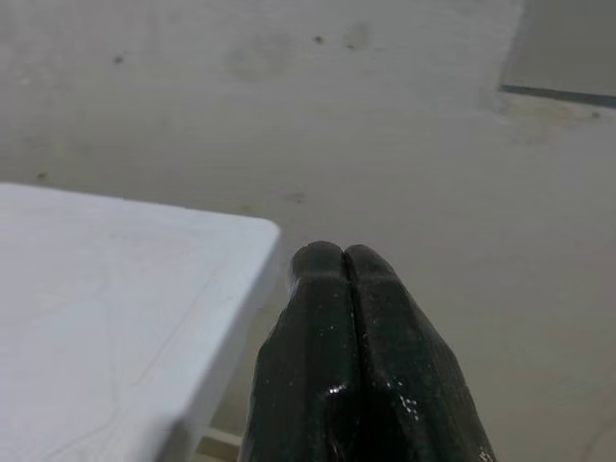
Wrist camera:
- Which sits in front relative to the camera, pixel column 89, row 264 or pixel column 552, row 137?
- Pixel column 89, row 264 is nearer.
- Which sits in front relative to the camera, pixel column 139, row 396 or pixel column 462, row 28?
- Pixel column 139, row 396 is nearer.
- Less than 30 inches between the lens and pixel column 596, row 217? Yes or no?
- yes
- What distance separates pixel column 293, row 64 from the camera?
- The camera is 15.9 inches from pixel column 293, row 64.
